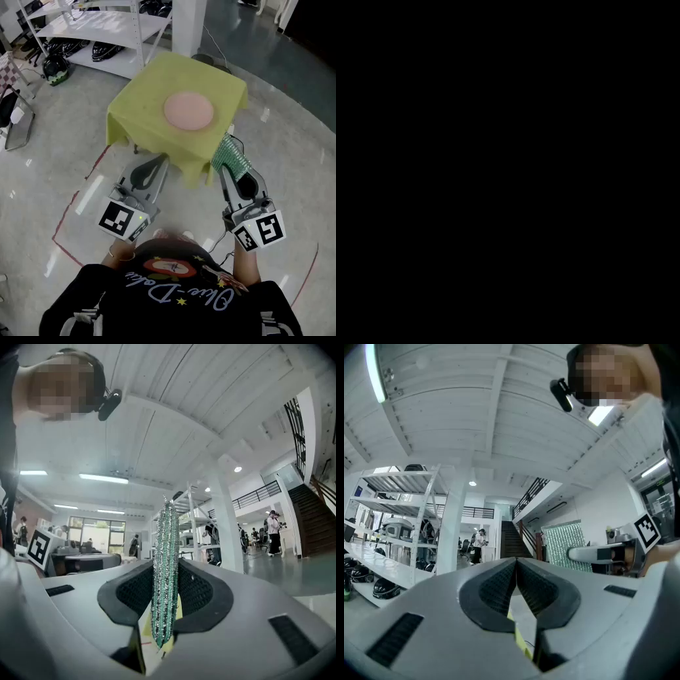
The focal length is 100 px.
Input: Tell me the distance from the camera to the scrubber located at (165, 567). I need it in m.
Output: 0.08 m.
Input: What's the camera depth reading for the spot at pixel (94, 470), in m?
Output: 2.12 m.
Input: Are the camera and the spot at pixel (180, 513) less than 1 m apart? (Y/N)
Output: N.
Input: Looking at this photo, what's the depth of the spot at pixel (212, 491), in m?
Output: 1.58 m.
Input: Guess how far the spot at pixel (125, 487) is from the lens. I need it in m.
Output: 3.09 m.
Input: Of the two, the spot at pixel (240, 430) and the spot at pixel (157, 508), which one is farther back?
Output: The spot at pixel (157, 508).
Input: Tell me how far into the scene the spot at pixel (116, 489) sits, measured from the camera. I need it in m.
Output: 3.14 m.
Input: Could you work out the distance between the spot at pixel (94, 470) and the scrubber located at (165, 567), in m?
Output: 3.03 m.
